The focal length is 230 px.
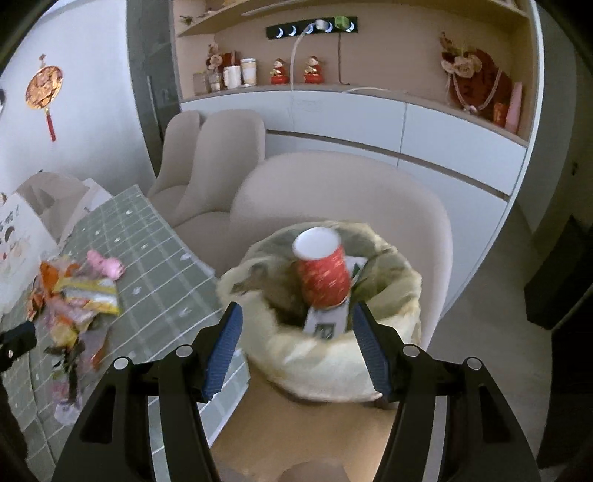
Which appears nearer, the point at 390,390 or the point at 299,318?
the point at 390,390

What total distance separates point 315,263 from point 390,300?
4.25 inches

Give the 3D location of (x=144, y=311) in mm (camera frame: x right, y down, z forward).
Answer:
(-213, 86, 260)

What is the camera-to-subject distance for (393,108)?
564mm

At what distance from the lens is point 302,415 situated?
1.096 ft

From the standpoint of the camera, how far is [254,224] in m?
0.375

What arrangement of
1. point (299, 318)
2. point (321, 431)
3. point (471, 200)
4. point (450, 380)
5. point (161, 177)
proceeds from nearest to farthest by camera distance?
point (450, 380)
point (299, 318)
point (321, 431)
point (471, 200)
point (161, 177)

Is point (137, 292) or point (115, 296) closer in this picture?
point (115, 296)

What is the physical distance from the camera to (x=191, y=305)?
10.67 inches

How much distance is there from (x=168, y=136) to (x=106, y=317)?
1.255 metres

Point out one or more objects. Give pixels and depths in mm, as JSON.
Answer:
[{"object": "red cup", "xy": [322, 274], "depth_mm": 249}, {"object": "checked cloth", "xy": [155, 274], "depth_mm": 310}, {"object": "white carton", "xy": [326, 318], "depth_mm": 273}, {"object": "bag-lined bin", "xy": [333, 356], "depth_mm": 175}]

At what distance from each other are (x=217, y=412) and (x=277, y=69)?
49.96 inches

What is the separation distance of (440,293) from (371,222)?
15.5 centimetres

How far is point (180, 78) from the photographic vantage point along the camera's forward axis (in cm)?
94.6

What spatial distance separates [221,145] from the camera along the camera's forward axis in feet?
2.702

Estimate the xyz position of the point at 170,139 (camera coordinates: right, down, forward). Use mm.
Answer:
(-754, -655, 1101)

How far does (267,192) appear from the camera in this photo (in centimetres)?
35.9

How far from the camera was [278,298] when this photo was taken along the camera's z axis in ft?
0.880
